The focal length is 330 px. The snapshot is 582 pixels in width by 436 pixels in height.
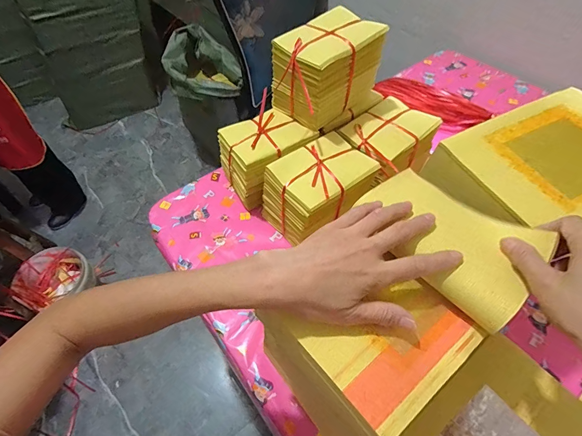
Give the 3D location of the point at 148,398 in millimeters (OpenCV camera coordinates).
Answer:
(-499, 629, 1119)

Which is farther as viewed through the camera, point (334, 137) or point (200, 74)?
point (200, 74)

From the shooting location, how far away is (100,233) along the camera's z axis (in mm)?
1490

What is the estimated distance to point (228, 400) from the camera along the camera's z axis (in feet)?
3.73

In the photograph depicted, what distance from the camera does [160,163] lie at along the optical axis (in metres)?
1.77

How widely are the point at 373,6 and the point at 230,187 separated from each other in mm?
830

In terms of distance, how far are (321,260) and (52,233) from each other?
1.68m

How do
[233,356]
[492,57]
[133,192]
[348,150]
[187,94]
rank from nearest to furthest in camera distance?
[233,356]
[348,150]
[492,57]
[187,94]
[133,192]

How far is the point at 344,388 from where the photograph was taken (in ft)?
0.91

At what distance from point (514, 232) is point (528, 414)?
207 mm

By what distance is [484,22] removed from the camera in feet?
3.41

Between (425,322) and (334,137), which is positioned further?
(334,137)

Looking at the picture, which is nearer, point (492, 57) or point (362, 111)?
point (362, 111)

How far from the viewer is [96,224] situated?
4.945ft

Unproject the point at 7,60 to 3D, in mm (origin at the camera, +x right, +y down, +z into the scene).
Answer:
(-1571, -870, 1684)

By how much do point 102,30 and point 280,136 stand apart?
1.52 meters

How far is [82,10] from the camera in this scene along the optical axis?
143.9 cm

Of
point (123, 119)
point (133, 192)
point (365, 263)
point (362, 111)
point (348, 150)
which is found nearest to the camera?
point (365, 263)

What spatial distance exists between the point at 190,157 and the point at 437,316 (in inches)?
65.38

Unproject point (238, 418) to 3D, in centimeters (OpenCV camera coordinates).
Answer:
(-18.2, 67.1, 110.8)

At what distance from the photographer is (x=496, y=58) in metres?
1.08

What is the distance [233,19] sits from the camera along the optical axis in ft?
3.53
